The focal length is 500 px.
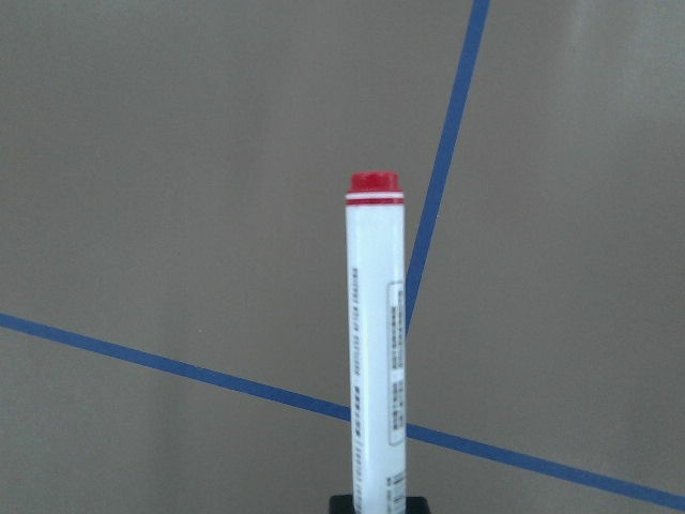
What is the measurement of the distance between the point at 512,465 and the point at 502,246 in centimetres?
15.1

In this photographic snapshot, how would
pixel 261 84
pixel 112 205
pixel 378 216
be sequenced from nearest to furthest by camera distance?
1. pixel 378 216
2. pixel 261 84
3. pixel 112 205

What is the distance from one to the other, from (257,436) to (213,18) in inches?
11.36

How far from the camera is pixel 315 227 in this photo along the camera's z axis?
335 millimetres

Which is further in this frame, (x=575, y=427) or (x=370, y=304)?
(x=575, y=427)

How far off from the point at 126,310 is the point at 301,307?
12.8 centimetres

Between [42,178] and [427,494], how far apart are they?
35.3 cm

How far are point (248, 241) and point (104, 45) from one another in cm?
16.5

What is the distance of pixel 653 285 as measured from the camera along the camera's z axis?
31.4cm

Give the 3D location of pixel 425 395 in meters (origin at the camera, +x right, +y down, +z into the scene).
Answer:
(0.057, 0.094, 0.341)

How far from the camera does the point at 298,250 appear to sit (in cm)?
33.8

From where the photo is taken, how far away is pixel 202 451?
0.37 m

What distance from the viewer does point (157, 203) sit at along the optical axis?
34.6cm

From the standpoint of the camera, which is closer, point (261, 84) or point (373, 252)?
point (373, 252)

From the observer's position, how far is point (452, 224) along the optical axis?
1.063ft

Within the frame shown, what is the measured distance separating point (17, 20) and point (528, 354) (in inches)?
16.38

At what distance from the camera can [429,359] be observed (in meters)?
0.34

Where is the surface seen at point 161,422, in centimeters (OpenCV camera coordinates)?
(-13.4, 12.1, 36.7)

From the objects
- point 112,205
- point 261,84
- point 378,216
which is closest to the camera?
point 378,216

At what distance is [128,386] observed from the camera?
0.37 m

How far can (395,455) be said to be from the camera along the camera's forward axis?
0.12 meters

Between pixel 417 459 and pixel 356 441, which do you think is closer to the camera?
pixel 356 441

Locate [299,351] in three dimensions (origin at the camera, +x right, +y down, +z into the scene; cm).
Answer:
(-3.0, 6.5, 34.7)
